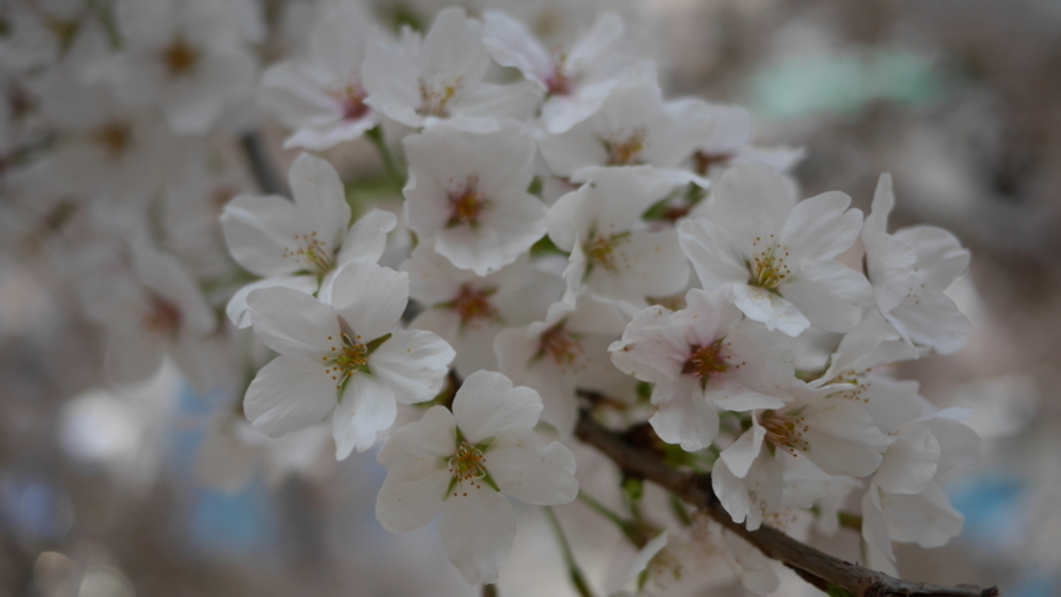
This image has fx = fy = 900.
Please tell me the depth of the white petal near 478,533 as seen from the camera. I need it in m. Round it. 0.15 meters.
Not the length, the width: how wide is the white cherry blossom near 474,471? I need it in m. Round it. I'd say 0.03 meters.
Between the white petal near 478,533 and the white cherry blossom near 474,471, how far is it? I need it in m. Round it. 0.01 meters
